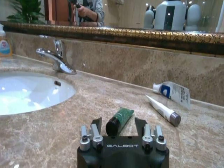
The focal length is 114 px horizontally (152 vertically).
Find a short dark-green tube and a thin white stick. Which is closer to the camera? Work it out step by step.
Short dark-green tube: pixel (120, 121), depth ~ 22.5 cm
Thin white stick: pixel (163, 110), depth ~ 29.7 cm
Depths: 22.5 < 29.7
Answer: short dark-green tube
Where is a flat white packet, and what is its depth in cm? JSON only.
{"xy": [173, 93], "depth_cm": 39.1}
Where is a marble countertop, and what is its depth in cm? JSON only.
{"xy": [52, 129], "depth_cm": 21.7}
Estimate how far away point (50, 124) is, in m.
0.227
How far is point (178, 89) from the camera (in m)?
0.373
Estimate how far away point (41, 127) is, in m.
0.217
